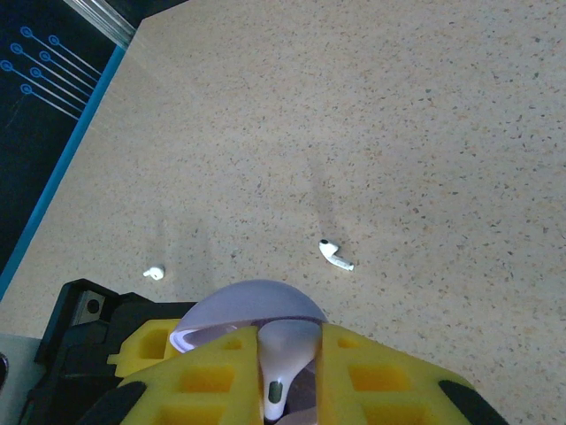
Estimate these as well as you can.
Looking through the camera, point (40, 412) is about 11.6 cm away.
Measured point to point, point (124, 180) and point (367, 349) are 49.0 cm apart.
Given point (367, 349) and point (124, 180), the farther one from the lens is point (124, 180).
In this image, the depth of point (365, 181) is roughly 28.2 cm.
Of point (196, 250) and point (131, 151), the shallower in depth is point (196, 250).
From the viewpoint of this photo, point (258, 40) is 44.4 cm away.
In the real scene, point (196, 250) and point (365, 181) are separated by 18.5 cm, point to point.
